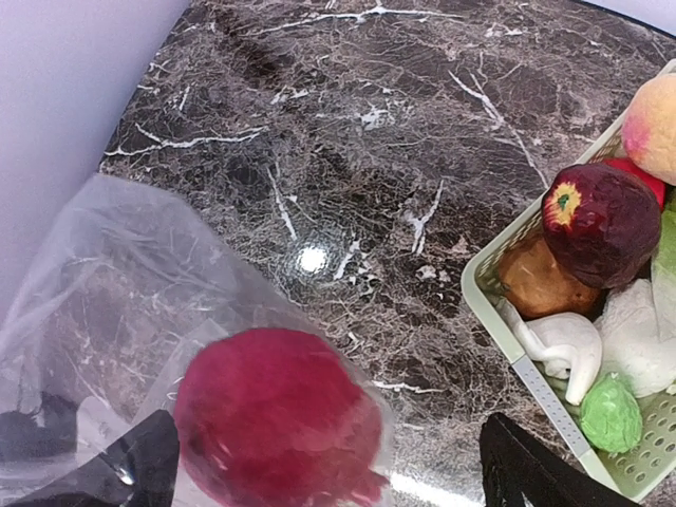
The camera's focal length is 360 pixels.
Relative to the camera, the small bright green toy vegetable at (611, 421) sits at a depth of 14.2 centimetres.
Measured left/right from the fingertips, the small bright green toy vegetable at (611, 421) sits 15.5 centimetres right.
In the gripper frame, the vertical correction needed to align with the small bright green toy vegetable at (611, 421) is 5.7 centimetres down.
